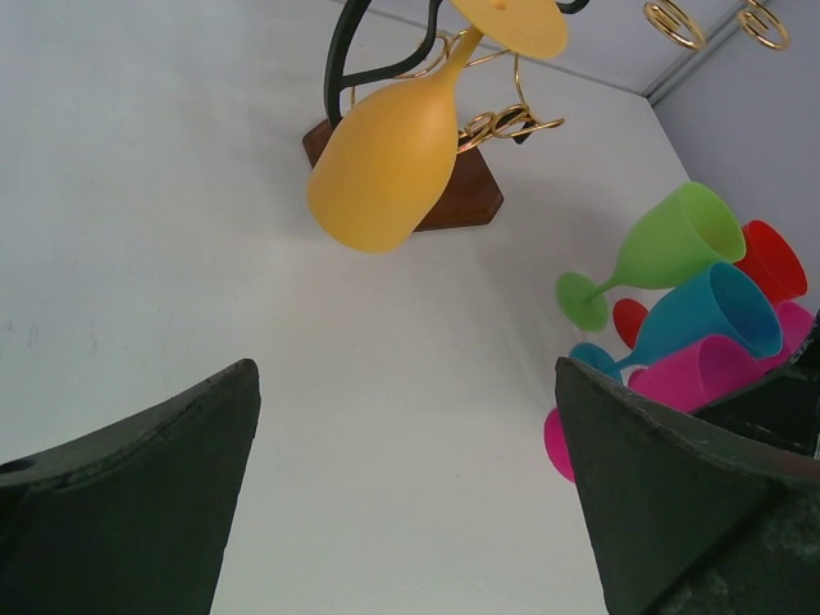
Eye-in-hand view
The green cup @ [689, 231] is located 0.365 meters from the end effector's fingertips.
